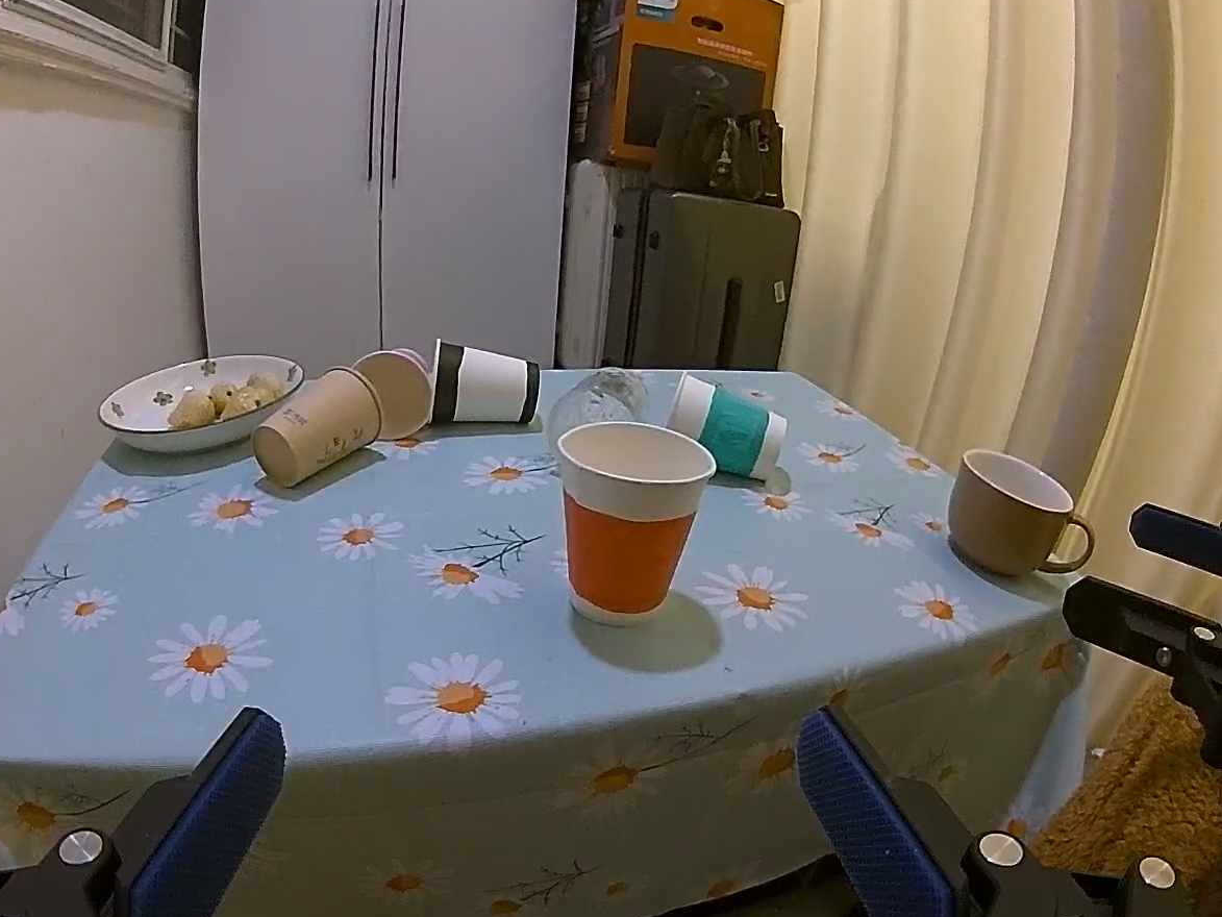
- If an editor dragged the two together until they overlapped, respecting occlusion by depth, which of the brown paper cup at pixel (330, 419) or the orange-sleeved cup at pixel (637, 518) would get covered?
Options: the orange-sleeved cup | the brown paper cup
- the brown paper cup
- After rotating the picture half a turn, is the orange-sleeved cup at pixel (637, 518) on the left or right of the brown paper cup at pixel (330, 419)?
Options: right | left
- left
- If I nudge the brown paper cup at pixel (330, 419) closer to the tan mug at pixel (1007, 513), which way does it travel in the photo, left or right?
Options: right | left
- right
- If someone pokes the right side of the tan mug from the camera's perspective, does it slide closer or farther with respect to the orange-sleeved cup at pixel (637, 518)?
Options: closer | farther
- closer
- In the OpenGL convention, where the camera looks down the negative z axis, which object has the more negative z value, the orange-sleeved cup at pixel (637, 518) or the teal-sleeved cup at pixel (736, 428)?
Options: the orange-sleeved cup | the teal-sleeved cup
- the teal-sleeved cup
